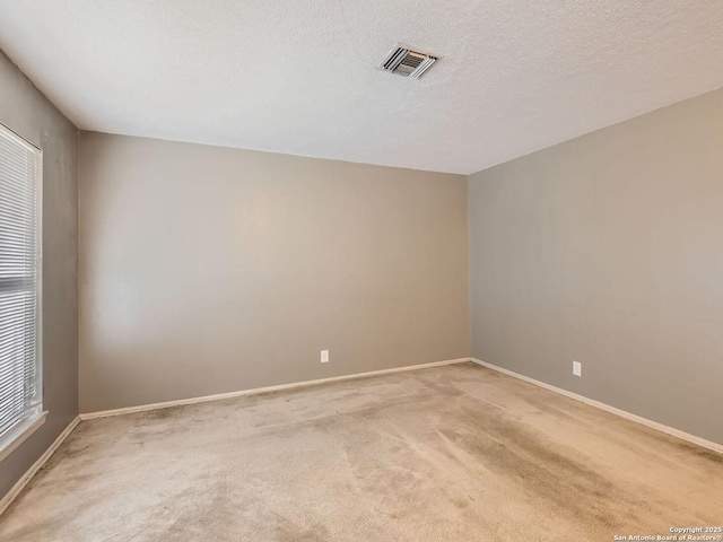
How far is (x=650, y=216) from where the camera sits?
2.60 m

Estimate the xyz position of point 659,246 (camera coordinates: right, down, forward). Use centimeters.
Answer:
(222, -18, 255)

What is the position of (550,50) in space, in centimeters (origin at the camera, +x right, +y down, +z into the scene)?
(100, -116, 180)

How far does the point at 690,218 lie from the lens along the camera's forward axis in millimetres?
2379

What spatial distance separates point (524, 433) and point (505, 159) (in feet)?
9.01

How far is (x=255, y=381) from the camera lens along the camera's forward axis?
338cm

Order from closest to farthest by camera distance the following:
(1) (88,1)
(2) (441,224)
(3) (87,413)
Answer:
(1) (88,1), (3) (87,413), (2) (441,224)

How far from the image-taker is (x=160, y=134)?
296 centimetres

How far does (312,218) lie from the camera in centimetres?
360

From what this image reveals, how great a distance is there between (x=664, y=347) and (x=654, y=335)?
0.10 meters

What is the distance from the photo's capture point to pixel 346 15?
1.55 metres

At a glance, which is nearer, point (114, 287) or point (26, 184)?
point (26, 184)

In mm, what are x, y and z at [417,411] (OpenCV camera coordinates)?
(471, 1185, 2877)

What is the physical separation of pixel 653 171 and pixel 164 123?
12.4ft

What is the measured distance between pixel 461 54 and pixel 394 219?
224cm

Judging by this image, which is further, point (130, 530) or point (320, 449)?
point (320, 449)

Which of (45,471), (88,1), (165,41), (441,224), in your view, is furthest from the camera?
(441,224)

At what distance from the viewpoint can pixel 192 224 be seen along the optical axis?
315 cm

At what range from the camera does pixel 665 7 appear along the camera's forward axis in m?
1.50

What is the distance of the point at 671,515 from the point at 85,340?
3995 millimetres

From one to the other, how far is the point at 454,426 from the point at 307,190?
2591 mm

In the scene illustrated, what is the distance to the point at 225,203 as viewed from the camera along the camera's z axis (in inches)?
128

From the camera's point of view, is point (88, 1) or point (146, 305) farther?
point (146, 305)
